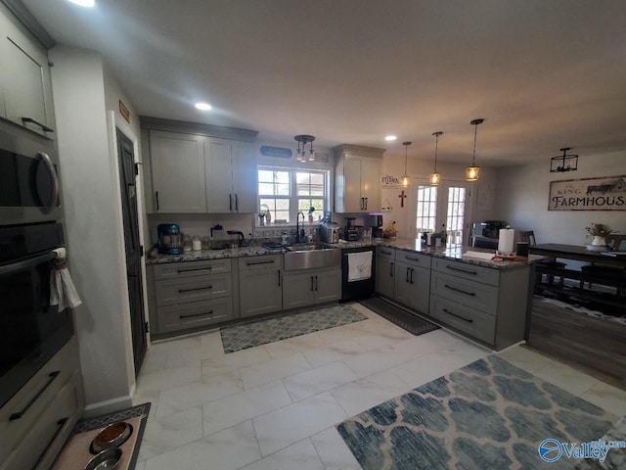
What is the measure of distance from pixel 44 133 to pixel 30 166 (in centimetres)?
28

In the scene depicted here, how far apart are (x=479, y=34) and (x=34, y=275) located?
8.86 ft

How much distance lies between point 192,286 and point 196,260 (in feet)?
0.92

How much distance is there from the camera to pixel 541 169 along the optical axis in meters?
5.42

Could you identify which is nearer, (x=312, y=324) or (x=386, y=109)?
(x=386, y=109)

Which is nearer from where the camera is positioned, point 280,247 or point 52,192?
point 52,192

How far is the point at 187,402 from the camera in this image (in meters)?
1.85

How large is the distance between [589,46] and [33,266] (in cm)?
331

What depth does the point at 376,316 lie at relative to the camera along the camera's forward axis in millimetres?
3240

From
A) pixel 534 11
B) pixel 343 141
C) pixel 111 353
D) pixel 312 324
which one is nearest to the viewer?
pixel 534 11

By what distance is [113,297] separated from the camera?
1729 millimetres

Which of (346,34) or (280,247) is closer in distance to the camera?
(346,34)

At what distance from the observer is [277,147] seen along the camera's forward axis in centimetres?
375

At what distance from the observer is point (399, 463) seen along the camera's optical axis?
141cm

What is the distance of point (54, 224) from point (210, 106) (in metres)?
1.65

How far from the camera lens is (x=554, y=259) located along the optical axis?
441cm

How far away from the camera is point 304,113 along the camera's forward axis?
8.63 feet

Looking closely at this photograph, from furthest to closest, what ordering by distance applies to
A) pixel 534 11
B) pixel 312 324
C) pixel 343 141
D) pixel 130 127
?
1. pixel 343 141
2. pixel 312 324
3. pixel 130 127
4. pixel 534 11

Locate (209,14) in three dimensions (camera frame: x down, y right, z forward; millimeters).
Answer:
(-1134, -531, 1301)

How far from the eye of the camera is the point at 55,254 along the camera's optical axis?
1.37 m

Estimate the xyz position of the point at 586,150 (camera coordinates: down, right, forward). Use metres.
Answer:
(-1.48, 4.79, 4.43)

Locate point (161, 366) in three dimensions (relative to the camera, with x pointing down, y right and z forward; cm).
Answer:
(117, -135, 226)

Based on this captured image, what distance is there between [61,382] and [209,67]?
2179 millimetres
